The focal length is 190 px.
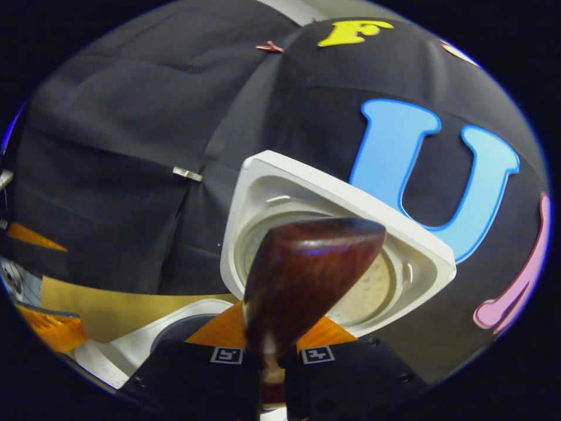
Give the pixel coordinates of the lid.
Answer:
(333,244)

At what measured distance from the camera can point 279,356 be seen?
0.214 feet

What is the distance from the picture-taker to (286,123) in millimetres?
309

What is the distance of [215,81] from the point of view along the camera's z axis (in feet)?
1.003

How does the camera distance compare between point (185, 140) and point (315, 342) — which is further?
point (185, 140)

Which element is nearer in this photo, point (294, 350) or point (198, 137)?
point (294, 350)

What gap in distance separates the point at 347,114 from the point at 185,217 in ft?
1.491

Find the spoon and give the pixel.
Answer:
(310, 275)

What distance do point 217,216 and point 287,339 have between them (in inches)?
14.52

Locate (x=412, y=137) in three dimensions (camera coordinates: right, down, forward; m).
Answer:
(0.223, -0.137, 0.235)

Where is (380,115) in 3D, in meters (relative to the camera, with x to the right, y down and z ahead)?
(0.171, -0.178, 0.245)

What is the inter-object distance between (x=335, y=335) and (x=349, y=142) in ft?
0.978

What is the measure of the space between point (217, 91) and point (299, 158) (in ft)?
0.817

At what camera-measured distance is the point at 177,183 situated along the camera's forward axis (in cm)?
43.0

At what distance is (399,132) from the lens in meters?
0.242

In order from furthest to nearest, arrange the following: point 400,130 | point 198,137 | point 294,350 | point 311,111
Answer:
point 198,137 → point 311,111 → point 400,130 → point 294,350

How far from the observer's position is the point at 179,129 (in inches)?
14.42

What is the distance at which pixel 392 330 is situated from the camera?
0.884 feet

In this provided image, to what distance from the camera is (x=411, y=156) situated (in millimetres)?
244
